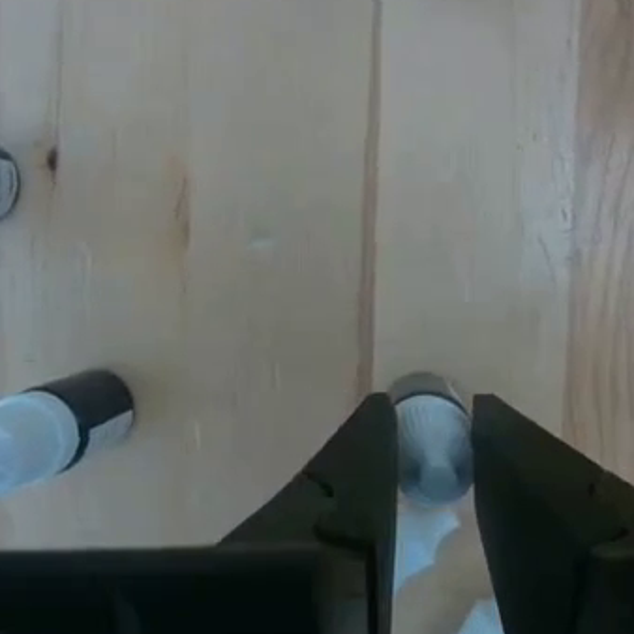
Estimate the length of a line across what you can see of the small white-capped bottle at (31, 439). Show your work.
True size ≈ 1.7 cm
Endpoints: (15, 395), (45, 478)
Size in the image = √((45 − 15)² + (478 − 395)²) = 88 px
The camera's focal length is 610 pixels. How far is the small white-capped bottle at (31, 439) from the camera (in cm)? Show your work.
Depth = focal length × true size ÷ size in the image = 610 × 1.7 ÷ 88 = 11.8 cm
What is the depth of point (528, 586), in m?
0.07
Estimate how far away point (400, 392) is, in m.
0.14
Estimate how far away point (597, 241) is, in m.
0.13
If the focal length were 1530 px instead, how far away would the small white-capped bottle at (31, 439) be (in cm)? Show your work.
Depth = focal length × true size ÷ size in the image = 1530 × 1.7 ÷ 88 = 29.6 cm
